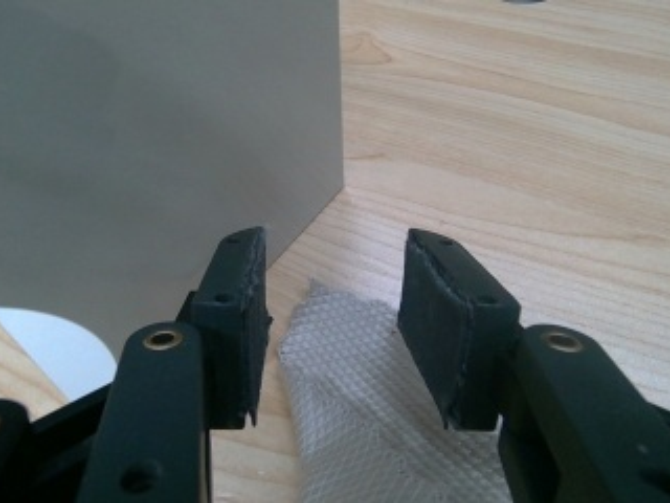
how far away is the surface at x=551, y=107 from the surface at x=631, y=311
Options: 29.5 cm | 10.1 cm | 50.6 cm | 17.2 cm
10.1 cm
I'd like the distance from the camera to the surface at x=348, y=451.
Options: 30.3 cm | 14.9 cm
14.9 cm
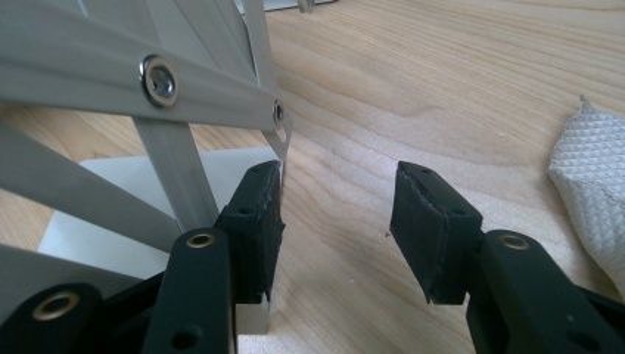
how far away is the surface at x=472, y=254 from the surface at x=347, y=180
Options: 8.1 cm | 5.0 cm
8.1 cm
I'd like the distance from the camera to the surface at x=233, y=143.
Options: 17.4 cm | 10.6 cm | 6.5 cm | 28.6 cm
17.4 cm
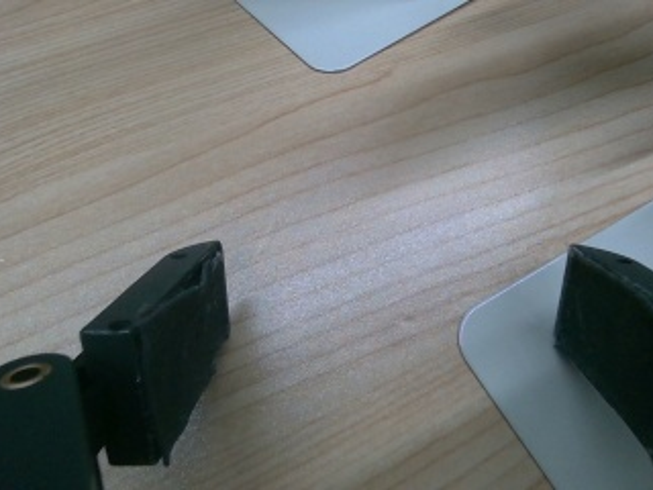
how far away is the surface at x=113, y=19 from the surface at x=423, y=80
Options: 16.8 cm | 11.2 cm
11.2 cm
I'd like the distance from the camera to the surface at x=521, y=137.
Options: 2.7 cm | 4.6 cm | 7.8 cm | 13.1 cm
13.1 cm
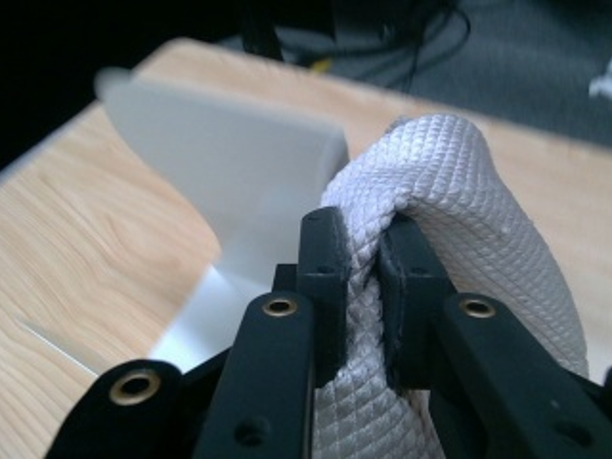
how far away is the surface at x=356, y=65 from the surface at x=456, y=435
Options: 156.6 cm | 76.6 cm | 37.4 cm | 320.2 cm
156.6 cm
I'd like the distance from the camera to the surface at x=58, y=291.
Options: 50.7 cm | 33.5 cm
33.5 cm
